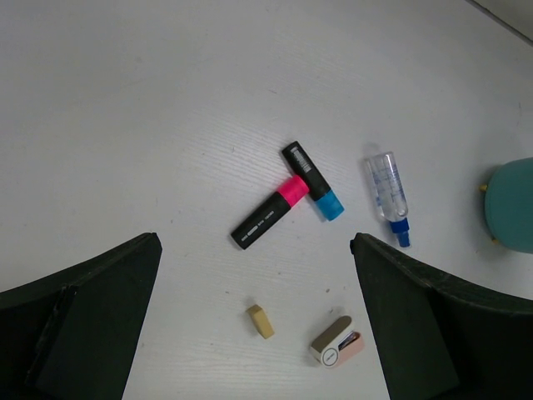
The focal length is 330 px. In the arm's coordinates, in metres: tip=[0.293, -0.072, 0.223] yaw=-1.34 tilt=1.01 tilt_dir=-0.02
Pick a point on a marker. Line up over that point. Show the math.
Marker: at (281, 200)
Where the gripper would land: (191, 234)
Error right in the picture ≈ 0.099 m
Error up in the picture ≈ 0.037 m
Picture right, in the arm's axes = (cos(yaw), sin(yaw)) = (cos(-1.34), sin(-1.34)) = (0.229, -0.973)
Picture up, in the arm's axes = (-sin(yaw), cos(yaw)) = (0.973, 0.229)
Move = error right × picture right + error up × picture up = 0.099 × (0.229, -0.973) + 0.037 × (0.973, 0.229) = (0.059, -0.088) m
New position = tip + move = (0.293, -0.072) + (0.059, -0.088) = (0.352, -0.160) m
Length of the move = √(0.059² + (-0.088)²) = 0.106 m
Lined up to begin with (within 0.02 m)? 0.106 ≥ 0.02, so no
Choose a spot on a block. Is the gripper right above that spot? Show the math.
Block: at (256, 312)
Where the gripper would land: (191, 234)
Error right in the picture ≈ 0.068 m
Error up in the picture ≈ -0.086 m
Picture right, in the arm's axes = (cos(yaw), sin(yaw)) = (cos(-1.34), sin(-1.34)) = (0.229, -0.973)
Picture up, in the arm's axes = (-sin(yaw), cos(yaw)) = (0.973, 0.229)
Move = error right × picture right + error up × picture up = 0.068 × (0.229, -0.973) + (-0.086) × (0.973, 0.229) = (-0.068, -0.086) m
New position = tip + move = (0.293, -0.072) + (-0.068, -0.086) = (0.225, -0.158) m
Length of the move = √((-0.068)² + (-0.086)²) = 0.110 m
Lined up (within 0.02 m)? 0.110 ≥ 0.02, so no
